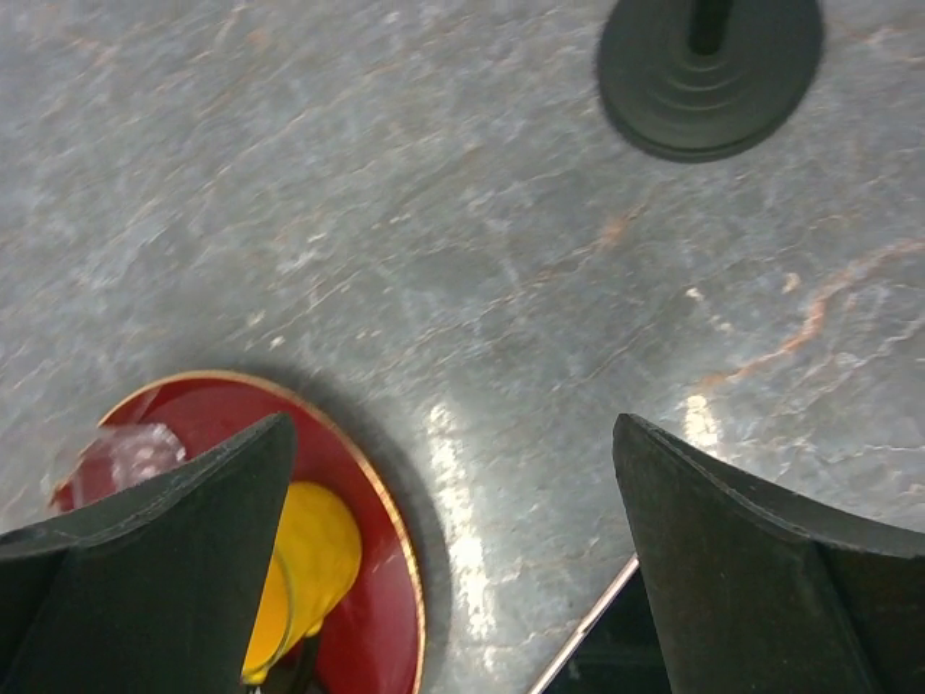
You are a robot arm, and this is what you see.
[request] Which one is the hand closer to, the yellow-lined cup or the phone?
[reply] the yellow-lined cup
